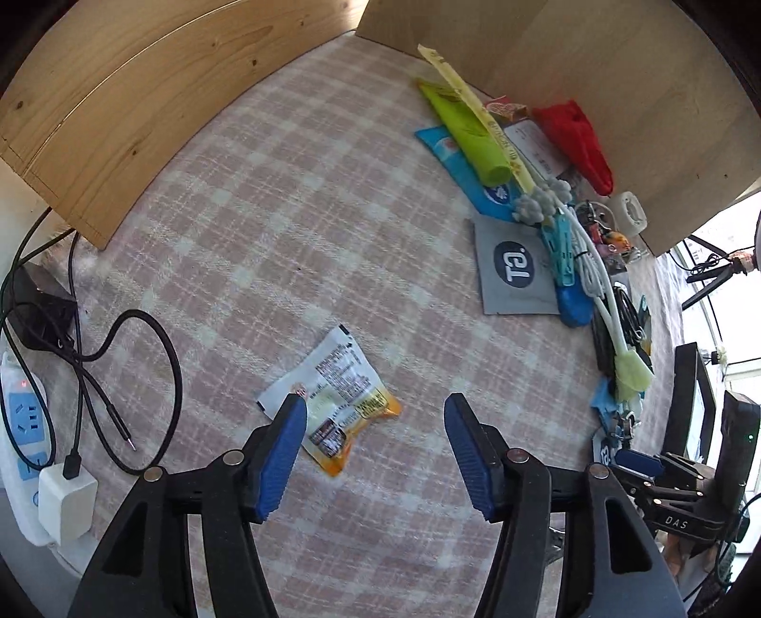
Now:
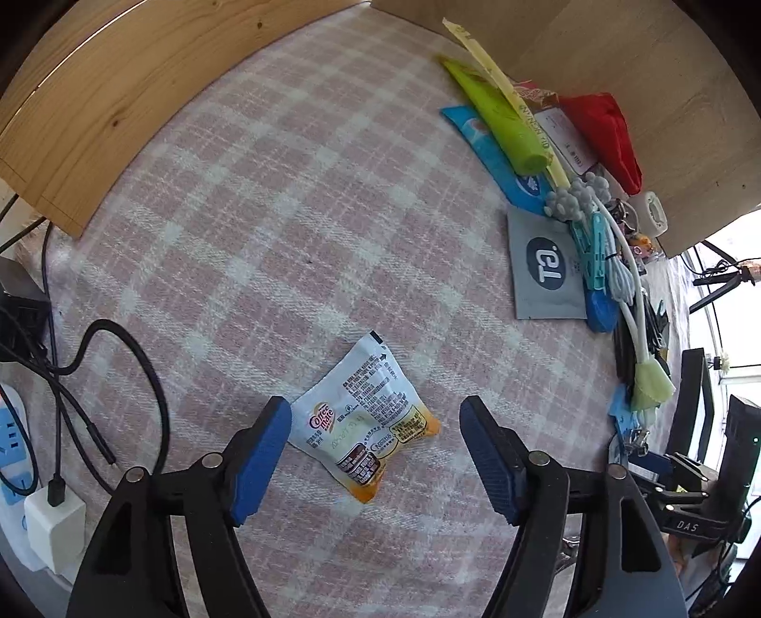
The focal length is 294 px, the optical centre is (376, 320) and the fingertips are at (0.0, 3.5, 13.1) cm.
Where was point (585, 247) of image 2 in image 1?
[554, 247]
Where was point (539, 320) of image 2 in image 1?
[509, 315]
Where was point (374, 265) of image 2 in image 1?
[352, 270]
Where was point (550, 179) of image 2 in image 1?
[519, 187]
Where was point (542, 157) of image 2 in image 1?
[506, 168]
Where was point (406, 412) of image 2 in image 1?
[368, 392]
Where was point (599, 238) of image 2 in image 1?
[565, 238]
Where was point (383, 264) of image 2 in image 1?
[360, 269]
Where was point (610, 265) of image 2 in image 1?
[580, 262]
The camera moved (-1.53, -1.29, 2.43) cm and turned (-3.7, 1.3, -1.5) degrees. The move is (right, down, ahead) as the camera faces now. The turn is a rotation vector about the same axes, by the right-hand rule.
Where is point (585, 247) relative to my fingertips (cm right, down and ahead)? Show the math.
In image 1: (554, 247)
Lens distortion: too large to triangulate
Estimated depth ~ 16.6 cm
Right of the camera ~ 14.9 cm
Down from the camera ~ -5.2 cm
From the fingertips = (right, down, depth) - fingertips = (14.9, -5.2, 16.6) - (0.0, 3.5, 13.1) = (14.9, -8.7, 3.5) cm
Between the fingers? no
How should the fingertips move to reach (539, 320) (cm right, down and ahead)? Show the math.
In image 1: (509, 315)
Lens distortion: too large to triangulate
Estimated depth ~ 16.0 cm
Right of the camera ~ 10.0 cm
Down from the camera ~ 0.0 cm
From the fingertips = (right, down, depth) - fingertips = (10.0, 0.0, 16.0) - (0.0, 3.5, 13.1) = (10.0, -3.5, 2.9) cm
Between the fingers? no
